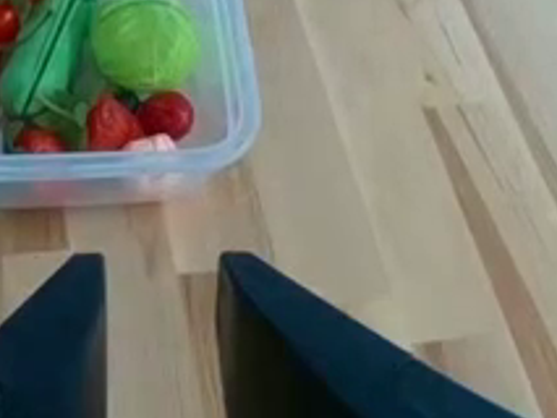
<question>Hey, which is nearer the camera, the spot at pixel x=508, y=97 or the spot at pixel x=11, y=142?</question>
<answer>the spot at pixel x=11, y=142</answer>
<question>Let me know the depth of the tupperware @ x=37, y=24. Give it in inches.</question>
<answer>about 14.7 in</answer>
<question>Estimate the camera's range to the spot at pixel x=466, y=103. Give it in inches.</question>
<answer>about 17.3 in</answer>
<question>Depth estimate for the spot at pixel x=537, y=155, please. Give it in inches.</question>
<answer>about 17.1 in</answer>
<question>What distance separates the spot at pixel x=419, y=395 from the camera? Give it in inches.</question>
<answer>about 2.9 in</answer>
